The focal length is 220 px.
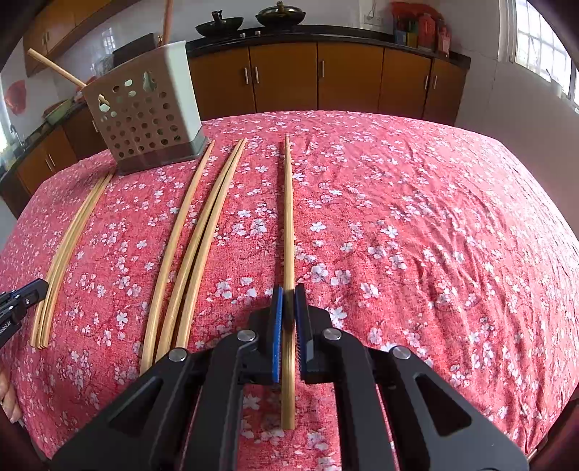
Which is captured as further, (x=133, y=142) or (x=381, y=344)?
(x=133, y=142)

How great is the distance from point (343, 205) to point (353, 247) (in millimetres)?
41

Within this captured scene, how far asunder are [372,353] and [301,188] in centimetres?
14.7

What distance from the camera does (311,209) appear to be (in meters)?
0.171

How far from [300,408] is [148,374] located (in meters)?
0.075

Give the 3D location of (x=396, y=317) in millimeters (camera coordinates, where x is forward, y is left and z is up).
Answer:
(113, -62, -48)

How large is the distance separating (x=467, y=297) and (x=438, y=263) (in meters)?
0.034

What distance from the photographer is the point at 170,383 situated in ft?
0.160

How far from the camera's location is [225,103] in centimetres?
109.9

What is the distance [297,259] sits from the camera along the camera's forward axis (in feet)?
0.467

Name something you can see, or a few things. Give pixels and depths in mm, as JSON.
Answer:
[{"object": "single chopstick", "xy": [288, 217], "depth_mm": 161}, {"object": "perforated beige utensil holder", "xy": [144, 116], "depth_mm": 179}]

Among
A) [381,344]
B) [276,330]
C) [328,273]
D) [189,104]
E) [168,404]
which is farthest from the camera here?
[189,104]

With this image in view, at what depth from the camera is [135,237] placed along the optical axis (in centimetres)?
16.0

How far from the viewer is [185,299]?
122 millimetres

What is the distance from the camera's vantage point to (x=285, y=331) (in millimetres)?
107

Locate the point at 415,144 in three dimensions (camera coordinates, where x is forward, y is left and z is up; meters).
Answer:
(0.247, -0.170, 0.122)

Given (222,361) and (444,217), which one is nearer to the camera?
(222,361)

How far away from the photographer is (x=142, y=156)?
21.8cm
